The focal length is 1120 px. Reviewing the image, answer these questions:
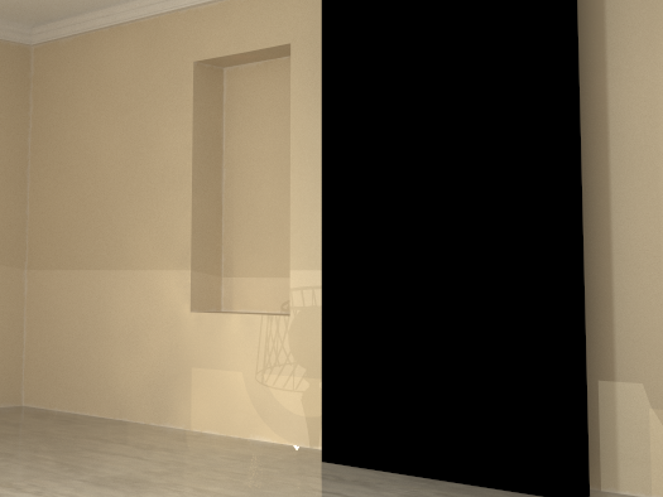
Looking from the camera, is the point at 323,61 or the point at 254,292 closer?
the point at 323,61

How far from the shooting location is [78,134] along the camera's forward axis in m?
6.53

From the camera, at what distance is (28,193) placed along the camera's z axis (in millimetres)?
6838

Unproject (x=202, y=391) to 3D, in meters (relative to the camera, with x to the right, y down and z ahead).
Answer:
(-0.67, 0.74, 5.79)

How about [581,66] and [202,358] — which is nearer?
[581,66]

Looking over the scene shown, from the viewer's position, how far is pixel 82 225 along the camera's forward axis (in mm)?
6477

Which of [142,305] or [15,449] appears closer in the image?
[15,449]

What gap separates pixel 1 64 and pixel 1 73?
0.18ft

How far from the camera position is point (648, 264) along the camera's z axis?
4.30 meters

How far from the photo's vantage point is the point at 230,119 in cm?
604

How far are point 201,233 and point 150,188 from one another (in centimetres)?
42

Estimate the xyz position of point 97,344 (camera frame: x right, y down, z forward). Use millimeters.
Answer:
(-1334, 552, 6354)

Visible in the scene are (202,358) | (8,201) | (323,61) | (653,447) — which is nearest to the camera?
(653,447)

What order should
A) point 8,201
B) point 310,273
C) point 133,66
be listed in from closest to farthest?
point 310,273
point 133,66
point 8,201

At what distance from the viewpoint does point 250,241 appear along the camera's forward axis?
19.4 ft

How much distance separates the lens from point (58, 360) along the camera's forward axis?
21.6ft

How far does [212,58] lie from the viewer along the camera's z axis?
582cm

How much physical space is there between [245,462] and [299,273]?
97cm

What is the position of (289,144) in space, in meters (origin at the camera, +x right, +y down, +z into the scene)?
(-0.22, -0.54, 5.76)

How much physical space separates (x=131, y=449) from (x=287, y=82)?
2.01 metres

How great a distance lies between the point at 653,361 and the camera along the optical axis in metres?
4.28

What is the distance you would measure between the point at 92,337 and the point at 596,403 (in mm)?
3079

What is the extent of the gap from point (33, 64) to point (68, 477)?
10.8 ft
